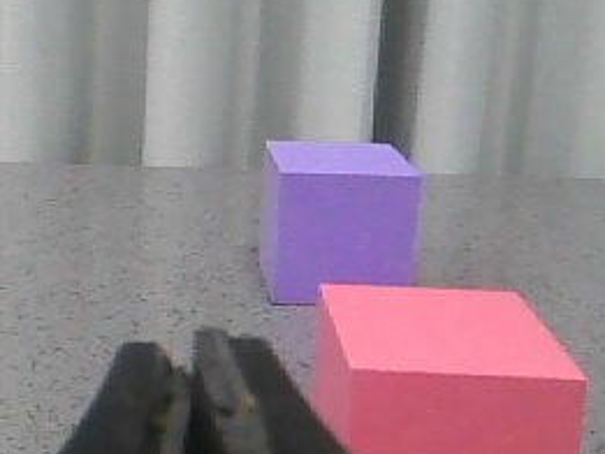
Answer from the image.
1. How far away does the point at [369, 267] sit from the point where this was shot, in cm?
49 centimeters.
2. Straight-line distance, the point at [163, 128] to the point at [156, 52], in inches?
2 inches.
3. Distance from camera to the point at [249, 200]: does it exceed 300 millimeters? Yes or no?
Yes.
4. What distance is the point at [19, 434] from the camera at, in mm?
363 millimeters.
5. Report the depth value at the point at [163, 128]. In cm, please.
70 centimeters.
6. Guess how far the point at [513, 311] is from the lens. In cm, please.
33 centimeters.
